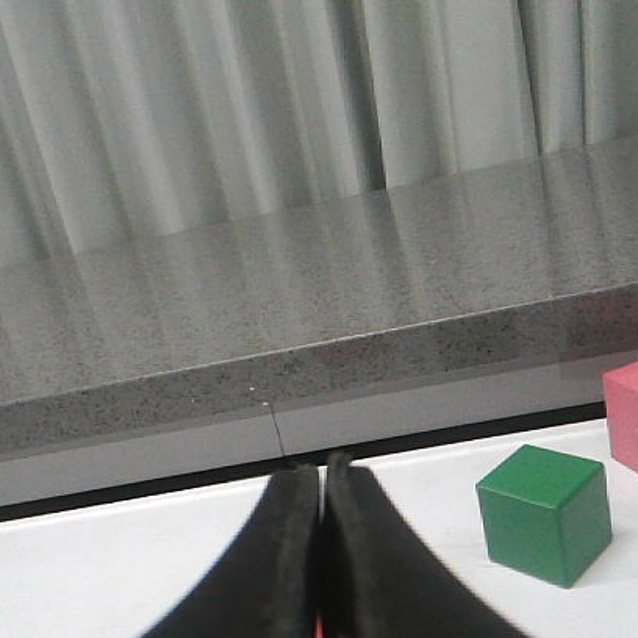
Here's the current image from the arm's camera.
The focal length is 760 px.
The green cube at column 543, row 501 measures 73 millimetres across.
From where the picture was taken, the green cube at column 543, row 501 is about 389 millimetres away.
